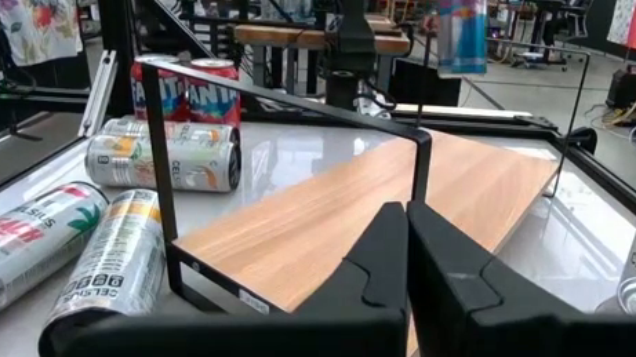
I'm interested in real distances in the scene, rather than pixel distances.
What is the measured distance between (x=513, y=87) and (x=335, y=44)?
3471 millimetres

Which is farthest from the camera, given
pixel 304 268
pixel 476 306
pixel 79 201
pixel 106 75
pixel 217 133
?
pixel 106 75

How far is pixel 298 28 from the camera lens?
2146 millimetres

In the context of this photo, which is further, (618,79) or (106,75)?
(618,79)

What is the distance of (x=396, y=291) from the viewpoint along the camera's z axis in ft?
0.211

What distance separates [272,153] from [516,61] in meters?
4.384

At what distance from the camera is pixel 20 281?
0.337 meters

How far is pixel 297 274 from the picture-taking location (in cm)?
31.3

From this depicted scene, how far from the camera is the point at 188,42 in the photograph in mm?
760

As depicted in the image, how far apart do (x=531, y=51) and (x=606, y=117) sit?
98.2cm

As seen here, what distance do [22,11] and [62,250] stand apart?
3.539m

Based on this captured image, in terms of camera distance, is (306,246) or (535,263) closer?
(306,246)

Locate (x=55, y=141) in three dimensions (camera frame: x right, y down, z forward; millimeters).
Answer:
(-1938, -283, 3468)

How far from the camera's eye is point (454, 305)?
64 millimetres

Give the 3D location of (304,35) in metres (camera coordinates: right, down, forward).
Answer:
(-0.060, -0.665, 2.040)

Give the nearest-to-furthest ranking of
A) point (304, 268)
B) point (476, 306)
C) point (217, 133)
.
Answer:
point (476, 306)
point (304, 268)
point (217, 133)

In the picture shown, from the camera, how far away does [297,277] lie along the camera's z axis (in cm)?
31.0

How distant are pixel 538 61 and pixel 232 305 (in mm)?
4666

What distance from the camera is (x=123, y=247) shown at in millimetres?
327

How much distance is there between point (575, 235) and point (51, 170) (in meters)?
0.623

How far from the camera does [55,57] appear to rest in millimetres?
3521

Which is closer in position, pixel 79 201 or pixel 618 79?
pixel 79 201

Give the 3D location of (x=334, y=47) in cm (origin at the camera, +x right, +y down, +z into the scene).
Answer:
(2.8, -21.1, 70.6)
